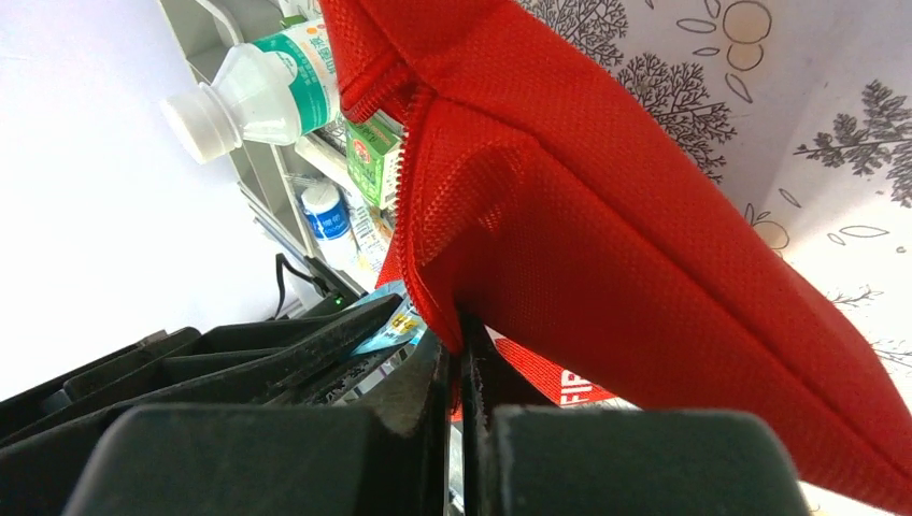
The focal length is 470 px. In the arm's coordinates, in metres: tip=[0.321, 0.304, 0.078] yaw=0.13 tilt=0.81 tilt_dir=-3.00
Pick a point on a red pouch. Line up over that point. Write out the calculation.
Red pouch: pixel (571, 235)
Going straight down, the gripper lands at: (595, 209)
Error right in the image ≈ 0.029 m, ignoring height (the point only appears left of the landing spot because of the viewpoint)
Error up in the image ≈ 0.058 m, ignoring height (the point only appears below the landing spot because of the viewpoint)
Image right, in the arm's axes = (cos(yaw), sin(yaw)) = (cos(0.13), sin(0.13)) = (0.992, 0.130)
Image up, in the arm's axes = (-sin(yaw), cos(yaw)) = (-0.130, 0.992)
Move = error right * image right + error up * image up = 0.029 * (0.992, 0.130) + 0.058 * (-0.130, 0.992) = (0.021, 0.061) m
New position = tip + move = (0.321, 0.304) + (0.021, 0.061) = (0.342, 0.365) m
Distance to move = sqrt(0.021^2 + 0.061^2) = 0.065 m
Lined up before the move (within 0.02 m)? 0.065 >= 0.02, so no
